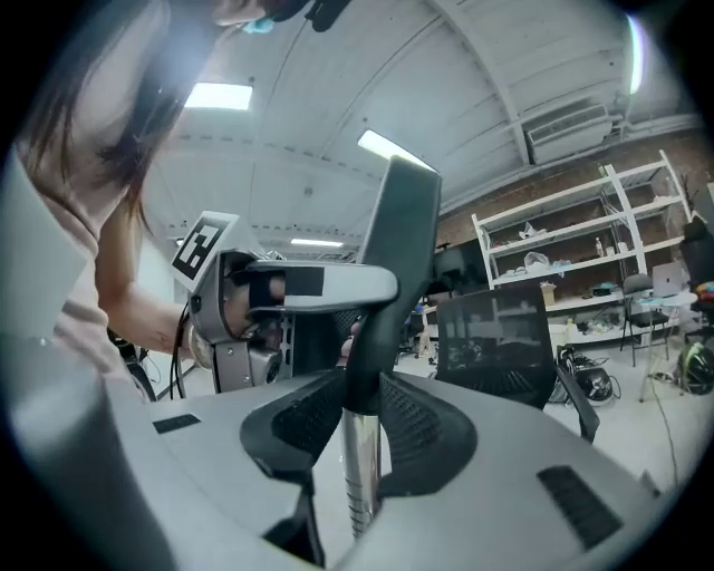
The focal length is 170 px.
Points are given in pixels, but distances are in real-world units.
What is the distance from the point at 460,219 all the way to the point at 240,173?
3830 millimetres

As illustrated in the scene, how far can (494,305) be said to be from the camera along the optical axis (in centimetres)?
66.0

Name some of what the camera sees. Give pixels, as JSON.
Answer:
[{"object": "chrome vacuum wand", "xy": [359, 474]}]

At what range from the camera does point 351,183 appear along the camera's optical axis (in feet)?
7.659

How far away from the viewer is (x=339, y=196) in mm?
2875

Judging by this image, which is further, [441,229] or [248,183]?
[441,229]

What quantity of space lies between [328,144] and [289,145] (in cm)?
48.1

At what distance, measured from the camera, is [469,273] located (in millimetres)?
2532

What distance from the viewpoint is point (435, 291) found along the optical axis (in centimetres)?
310.0

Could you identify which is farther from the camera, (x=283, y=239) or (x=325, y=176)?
(x=283, y=239)

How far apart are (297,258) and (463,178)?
4.980 metres

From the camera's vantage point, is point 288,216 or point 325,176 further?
point 288,216

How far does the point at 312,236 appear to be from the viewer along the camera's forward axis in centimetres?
414.5

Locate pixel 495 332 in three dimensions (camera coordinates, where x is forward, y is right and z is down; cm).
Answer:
(61.9, 58.9, 18.8)

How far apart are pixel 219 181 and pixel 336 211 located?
2198mm

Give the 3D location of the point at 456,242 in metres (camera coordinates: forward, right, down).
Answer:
(3.053, 1.890, -0.948)

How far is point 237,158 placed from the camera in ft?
4.797

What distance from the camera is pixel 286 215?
10.240 ft
